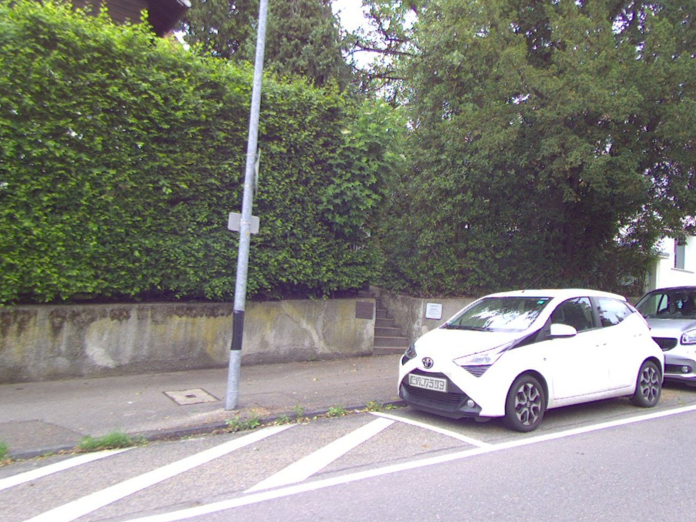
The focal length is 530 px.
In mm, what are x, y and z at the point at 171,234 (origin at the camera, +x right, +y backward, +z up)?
(-2675, -7824, 388)

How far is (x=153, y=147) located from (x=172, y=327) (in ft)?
8.64

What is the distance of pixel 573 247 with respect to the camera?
13570 mm

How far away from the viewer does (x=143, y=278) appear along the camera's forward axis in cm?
782

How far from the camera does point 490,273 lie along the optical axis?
1302 cm

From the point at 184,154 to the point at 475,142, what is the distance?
4.92 metres

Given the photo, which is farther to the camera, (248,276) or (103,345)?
(248,276)

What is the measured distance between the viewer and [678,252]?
2756 centimetres

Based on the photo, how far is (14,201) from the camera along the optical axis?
6.56 meters

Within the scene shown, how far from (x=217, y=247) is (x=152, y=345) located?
1750 mm

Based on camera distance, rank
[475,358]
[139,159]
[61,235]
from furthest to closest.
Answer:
[139,159] > [61,235] > [475,358]

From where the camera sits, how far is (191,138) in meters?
7.88

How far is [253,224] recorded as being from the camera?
8409 mm

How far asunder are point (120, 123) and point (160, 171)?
0.84 meters

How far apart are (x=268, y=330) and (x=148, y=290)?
2102 millimetres

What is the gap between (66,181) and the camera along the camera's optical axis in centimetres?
681

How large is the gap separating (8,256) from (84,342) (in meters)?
1.54

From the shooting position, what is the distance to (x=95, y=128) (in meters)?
7.00

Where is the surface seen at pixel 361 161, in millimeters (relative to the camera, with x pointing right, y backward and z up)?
(219, -9282, 1663)

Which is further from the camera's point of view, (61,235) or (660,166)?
(660,166)

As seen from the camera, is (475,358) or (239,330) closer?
(475,358)

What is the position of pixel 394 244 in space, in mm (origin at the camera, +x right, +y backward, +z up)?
(1087, -12648, 363)

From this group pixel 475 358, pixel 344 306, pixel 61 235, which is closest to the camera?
pixel 475 358
